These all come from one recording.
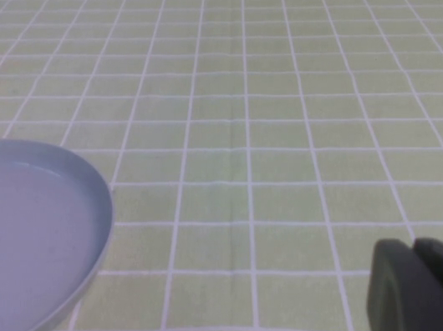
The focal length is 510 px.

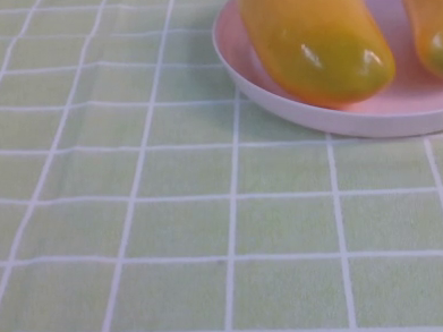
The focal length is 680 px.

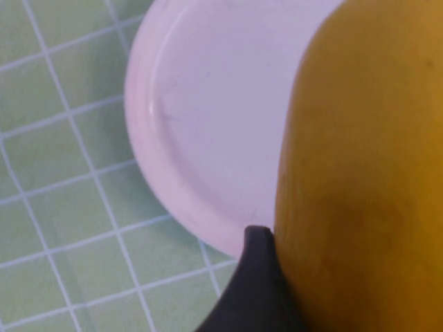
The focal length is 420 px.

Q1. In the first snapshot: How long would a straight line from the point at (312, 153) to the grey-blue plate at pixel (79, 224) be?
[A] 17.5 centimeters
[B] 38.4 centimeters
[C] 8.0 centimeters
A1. A

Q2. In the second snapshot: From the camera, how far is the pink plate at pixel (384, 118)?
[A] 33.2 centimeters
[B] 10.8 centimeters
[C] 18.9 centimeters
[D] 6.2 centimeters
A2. A

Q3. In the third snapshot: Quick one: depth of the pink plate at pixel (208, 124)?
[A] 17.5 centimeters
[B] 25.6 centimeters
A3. B

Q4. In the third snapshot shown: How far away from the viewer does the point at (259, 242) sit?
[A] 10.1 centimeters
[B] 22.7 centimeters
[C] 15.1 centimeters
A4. A

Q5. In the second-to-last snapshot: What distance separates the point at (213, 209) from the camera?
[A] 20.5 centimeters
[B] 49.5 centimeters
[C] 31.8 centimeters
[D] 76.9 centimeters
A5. C

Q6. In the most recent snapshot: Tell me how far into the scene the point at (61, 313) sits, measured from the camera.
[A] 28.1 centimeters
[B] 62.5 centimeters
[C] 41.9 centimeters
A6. A

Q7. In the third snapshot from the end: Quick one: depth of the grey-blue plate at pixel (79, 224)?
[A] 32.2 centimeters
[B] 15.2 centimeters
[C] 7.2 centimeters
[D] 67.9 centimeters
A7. A

